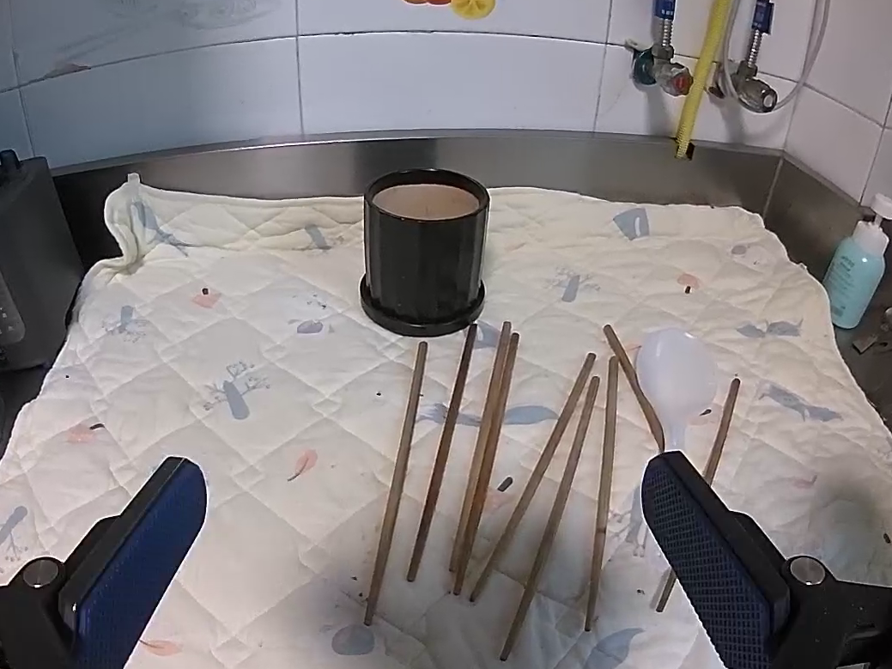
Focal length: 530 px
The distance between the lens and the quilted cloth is 16.9 in.
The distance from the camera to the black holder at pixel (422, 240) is 15.6 in.
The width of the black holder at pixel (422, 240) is 3.7 in.
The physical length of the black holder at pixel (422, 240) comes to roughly 5.9 in.
